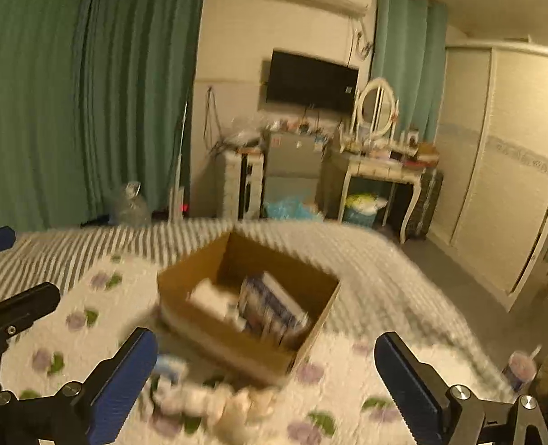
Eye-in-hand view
How far back from the spot at <401, 369> is the spot at <495, 165> along the optical axis?
1: 4 ft 2: 3 ft 3: 5 ft 4: 8 ft
3: 5 ft

Please determine how far apart the box seen at <240, 352> and the spot at <418, 202> are.
1: 5 ft 2: 8 ft
2: 8 ft

Please give distance of the spot at <86, 291> from the spot at <441, 158>.
1: 5 ft 2: 9 ft
2: 9 ft

ok so the box seen at <240, 352> and the spot at <313, 90>, which one is further away from the camera in this shot
1: the box seen at <240, 352> 2: the spot at <313, 90>
2: the spot at <313, 90>

How distant is the spot at <313, 90> from the spot at <495, 165>?
1: 3 ft 2: 5 ft 3: 9 ft
2: 5 ft

Which one is more in the foreground, the spot at <394, 227> or the spot at <86, 291>?
1: the spot at <394, 227> 2: the spot at <86, 291>
2: the spot at <86, 291>

What's the distance from my viewpoint to the spot at <418, 202>?
1: 4 ft 2: 7 ft
2: 7 ft

Say whether the spot at <441, 158> is located less than 4.9 ft from the camera that shot this.
1: No 2: Yes
1: No

